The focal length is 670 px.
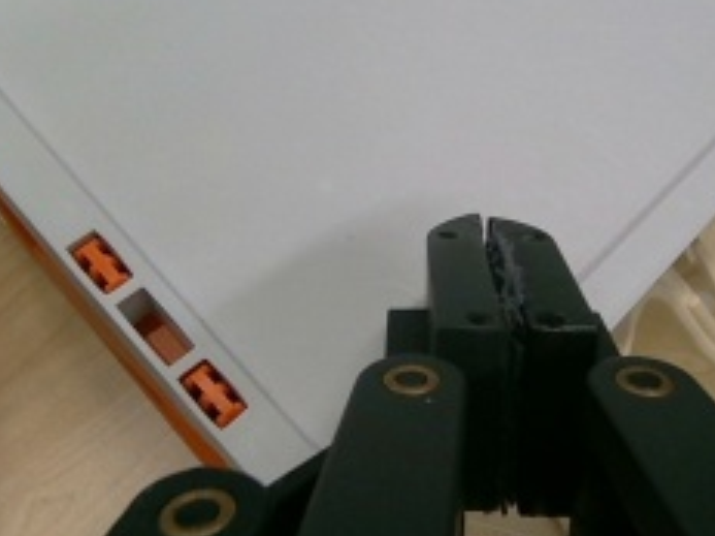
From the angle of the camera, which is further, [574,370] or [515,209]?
[515,209]

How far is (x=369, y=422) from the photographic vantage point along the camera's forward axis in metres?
0.065

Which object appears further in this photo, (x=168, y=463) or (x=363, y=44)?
(x=168, y=463)

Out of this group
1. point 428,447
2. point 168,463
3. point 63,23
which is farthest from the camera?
point 168,463

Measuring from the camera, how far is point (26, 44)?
0.130 metres

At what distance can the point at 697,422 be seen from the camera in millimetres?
61

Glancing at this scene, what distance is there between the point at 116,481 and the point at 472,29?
20.2 cm

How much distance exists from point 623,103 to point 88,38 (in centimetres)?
11.2

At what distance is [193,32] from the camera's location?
14.0 cm

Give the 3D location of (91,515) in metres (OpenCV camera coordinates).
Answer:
(-0.094, 0.088, 0.247)

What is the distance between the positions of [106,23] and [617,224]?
0.106 m

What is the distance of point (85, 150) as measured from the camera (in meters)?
0.116

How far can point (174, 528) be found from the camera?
57 mm

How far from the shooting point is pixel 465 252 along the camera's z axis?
9.5 cm

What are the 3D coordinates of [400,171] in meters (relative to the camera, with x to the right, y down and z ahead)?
(0.008, -0.018, 0.127)

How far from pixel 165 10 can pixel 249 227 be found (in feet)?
0.202

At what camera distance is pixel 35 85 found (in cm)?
13.1

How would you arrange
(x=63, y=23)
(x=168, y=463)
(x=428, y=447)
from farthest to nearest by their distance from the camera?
(x=168, y=463), (x=63, y=23), (x=428, y=447)

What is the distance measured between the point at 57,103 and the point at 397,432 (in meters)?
0.098

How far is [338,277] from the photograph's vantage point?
0.105m

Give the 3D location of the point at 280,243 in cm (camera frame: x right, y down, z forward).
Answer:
(-1.2, -0.4, 10.6)

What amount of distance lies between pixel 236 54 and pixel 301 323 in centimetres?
6.6
